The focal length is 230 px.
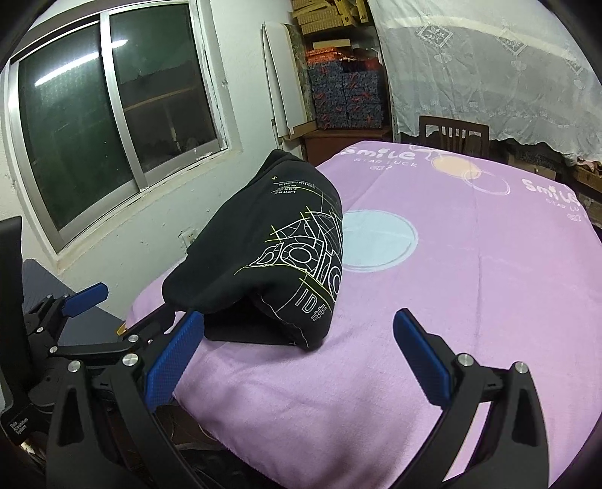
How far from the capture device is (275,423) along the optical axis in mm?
162

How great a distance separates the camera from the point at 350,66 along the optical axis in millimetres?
1207

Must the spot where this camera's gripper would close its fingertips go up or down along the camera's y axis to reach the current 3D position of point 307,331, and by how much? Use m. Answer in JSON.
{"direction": "down", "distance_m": 0.036}

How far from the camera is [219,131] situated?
1.195m

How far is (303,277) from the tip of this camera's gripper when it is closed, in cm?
5.6

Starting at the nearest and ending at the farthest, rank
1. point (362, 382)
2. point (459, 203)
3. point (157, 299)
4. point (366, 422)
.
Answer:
point (366, 422), point (362, 382), point (157, 299), point (459, 203)

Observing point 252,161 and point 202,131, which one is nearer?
point 202,131

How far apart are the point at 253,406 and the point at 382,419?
0.117 metres

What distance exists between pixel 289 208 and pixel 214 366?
0.183 m

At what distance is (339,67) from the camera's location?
1.190 m

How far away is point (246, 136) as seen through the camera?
1245mm

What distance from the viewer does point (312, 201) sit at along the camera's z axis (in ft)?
0.829

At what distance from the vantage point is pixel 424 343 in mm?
80

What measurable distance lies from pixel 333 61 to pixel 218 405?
176.2 centimetres

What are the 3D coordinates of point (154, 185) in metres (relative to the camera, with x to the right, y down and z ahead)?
(-0.710, -0.308, 0.961)

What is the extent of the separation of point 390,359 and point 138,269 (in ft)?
3.562

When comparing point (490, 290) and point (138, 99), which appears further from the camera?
point (138, 99)

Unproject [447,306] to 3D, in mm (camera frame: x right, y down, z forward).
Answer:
(178, 71, 231)

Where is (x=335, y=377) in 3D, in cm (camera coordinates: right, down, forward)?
(3.5, 12.4, 19.4)

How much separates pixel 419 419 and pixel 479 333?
0.122m

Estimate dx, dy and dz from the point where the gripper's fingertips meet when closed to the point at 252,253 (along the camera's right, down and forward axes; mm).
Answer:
(-45, -31, 89)

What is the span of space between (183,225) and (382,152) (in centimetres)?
96.1

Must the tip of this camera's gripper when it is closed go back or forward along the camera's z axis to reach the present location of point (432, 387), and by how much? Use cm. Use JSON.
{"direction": "back", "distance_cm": 6.4}

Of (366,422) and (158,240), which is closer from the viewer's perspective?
(366,422)

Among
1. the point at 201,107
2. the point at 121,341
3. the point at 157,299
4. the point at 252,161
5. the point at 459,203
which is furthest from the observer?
the point at 252,161

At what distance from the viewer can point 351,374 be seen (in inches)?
7.64

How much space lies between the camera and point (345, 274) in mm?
305
